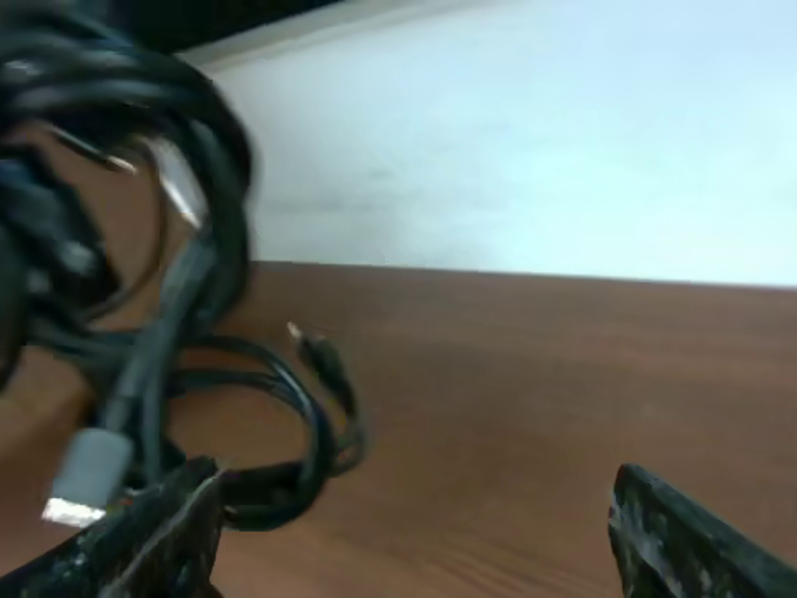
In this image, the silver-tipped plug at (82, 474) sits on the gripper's left.
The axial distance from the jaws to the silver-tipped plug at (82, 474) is 3 cm.
